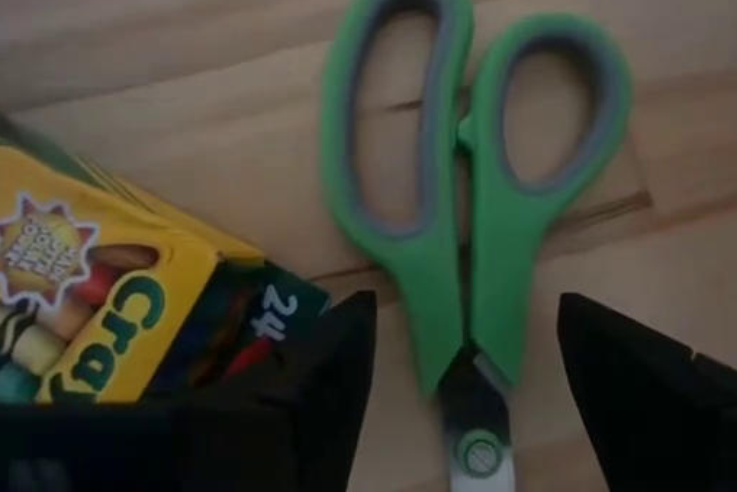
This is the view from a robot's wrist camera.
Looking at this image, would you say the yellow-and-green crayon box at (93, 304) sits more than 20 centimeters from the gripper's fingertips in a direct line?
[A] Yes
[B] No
B
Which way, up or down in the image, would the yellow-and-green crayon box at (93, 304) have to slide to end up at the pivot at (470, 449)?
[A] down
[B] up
A
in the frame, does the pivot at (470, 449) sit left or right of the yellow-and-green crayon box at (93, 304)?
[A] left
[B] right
B
